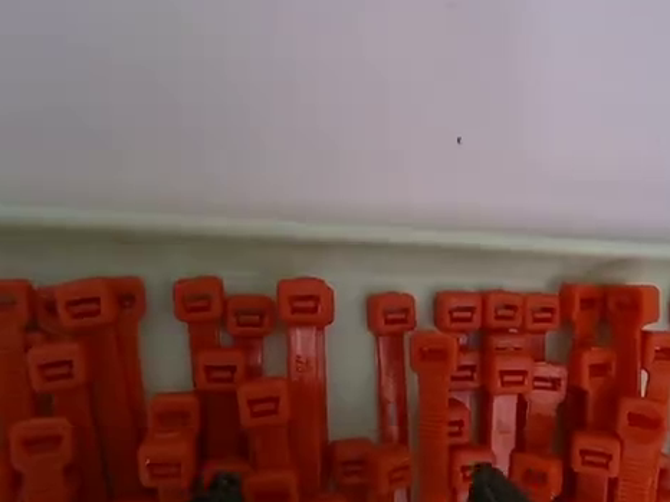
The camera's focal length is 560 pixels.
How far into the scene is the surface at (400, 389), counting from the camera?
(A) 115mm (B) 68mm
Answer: A
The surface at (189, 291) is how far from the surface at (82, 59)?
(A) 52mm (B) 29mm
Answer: A
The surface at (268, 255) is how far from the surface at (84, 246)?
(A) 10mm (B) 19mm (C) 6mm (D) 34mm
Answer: D
